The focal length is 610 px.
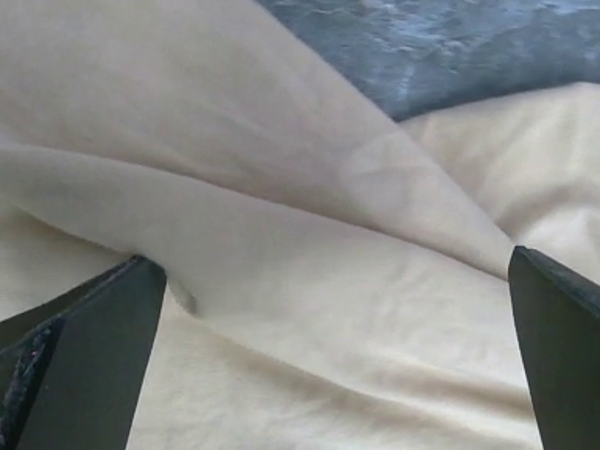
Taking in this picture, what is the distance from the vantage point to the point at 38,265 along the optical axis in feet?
0.577

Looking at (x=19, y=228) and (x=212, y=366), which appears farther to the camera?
(x=212, y=366)

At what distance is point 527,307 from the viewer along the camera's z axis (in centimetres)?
13.4

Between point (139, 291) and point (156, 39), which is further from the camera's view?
point (156, 39)

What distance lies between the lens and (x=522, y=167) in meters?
0.214

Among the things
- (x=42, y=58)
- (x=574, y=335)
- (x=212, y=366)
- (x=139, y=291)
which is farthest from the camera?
(x=212, y=366)

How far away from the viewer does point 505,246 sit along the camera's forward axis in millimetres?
204

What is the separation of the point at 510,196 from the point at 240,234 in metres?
0.099

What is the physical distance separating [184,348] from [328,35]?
0.351ft

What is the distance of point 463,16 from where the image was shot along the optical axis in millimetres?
200

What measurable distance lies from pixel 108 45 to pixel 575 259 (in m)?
0.175

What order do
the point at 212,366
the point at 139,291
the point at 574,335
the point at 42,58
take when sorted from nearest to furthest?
the point at 574,335 → the point at 139,291 → the point at 42,58 → the point at 212,366

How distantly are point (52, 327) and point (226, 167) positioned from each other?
94 mm

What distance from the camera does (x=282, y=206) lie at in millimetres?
185

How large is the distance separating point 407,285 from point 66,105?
0.116 metres

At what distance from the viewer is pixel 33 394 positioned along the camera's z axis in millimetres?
92

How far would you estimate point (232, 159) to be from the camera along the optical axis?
0.186 meters

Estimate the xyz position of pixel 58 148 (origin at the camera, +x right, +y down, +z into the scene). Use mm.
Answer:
(-66, -21, 171)

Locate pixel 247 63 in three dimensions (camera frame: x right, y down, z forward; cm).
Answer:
(-1.6, -4.8, 18.1)

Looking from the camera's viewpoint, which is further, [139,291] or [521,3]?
[521,3]

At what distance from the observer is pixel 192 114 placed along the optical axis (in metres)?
0.180

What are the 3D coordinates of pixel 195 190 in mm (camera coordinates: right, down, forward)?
(-30, -10, 176)

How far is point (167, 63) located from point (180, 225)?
47mm
